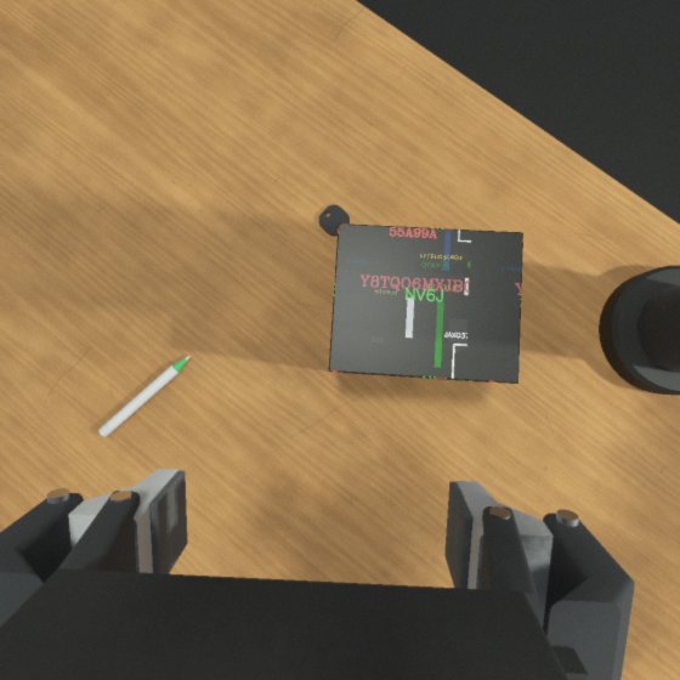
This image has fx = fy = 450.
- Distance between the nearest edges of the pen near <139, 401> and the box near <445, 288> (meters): 0.11
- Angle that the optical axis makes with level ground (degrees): 85
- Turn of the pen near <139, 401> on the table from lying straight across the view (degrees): 42
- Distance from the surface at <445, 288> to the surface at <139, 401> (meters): 0.23
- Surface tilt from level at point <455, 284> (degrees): 0
